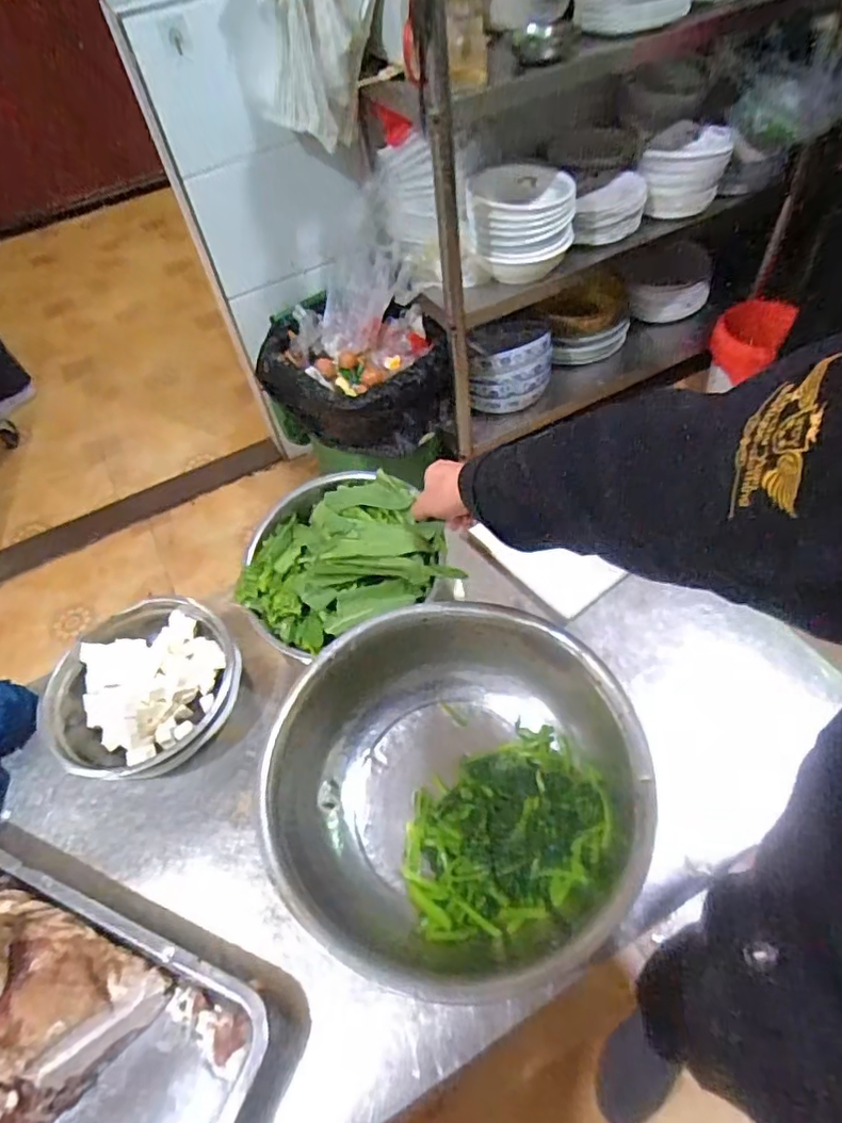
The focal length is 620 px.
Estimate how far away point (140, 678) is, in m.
0.699
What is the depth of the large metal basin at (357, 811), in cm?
59.6
